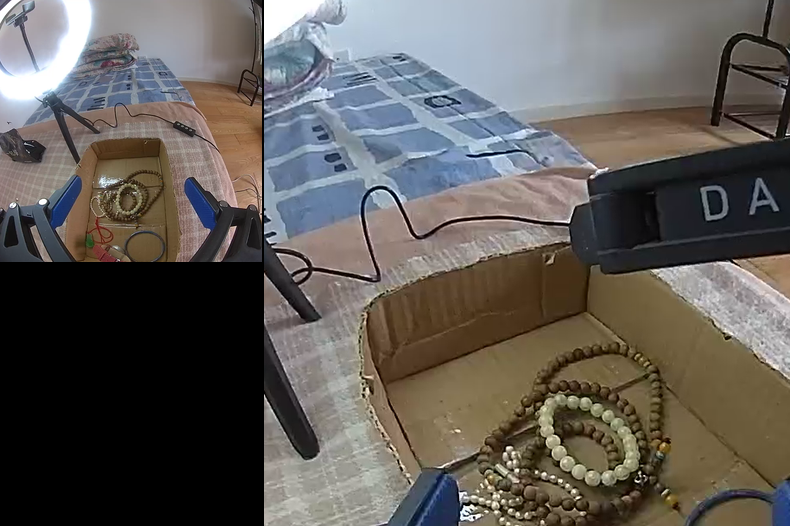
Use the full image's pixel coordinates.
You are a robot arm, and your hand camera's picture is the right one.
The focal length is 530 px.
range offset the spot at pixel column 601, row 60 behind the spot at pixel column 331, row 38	440 millimetres
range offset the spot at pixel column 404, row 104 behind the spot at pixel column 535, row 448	693 millimetres
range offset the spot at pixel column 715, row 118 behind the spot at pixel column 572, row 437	1599 millimetres
